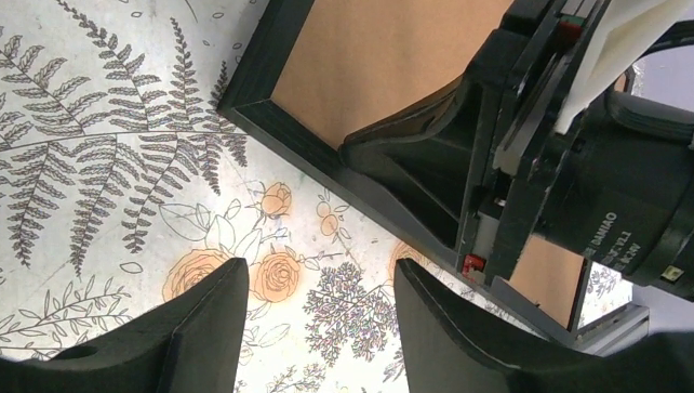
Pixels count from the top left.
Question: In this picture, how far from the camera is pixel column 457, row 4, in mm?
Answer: I'd estimate 322 millimeters.

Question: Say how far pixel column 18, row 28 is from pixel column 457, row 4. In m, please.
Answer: Around 0.262 meters.

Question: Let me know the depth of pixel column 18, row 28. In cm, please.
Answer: Roughly 15.8 centimeters from the viewpoint.

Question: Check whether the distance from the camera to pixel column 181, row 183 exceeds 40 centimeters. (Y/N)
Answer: N.

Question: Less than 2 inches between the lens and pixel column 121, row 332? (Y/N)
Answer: N.

